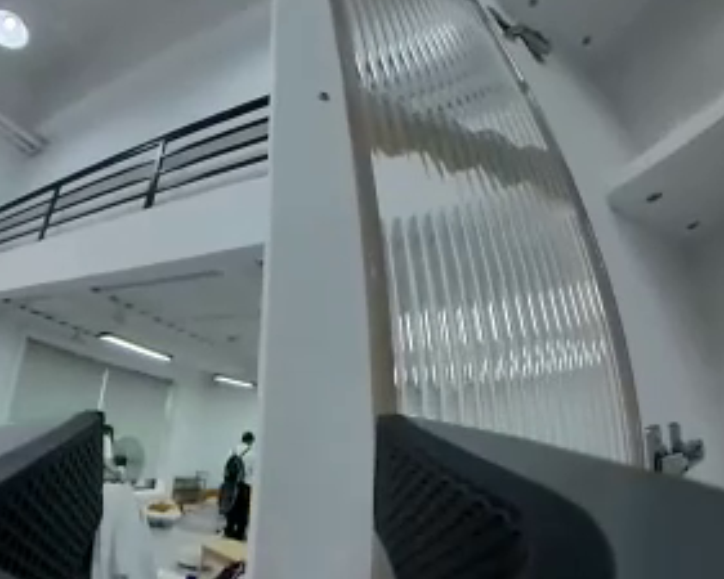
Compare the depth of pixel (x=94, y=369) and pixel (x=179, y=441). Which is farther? Pixel (x=179, y=441)
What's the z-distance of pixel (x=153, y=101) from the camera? ~3.26 m
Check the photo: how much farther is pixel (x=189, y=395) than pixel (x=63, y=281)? ~4.20 m
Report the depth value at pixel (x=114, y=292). ~3.30 m
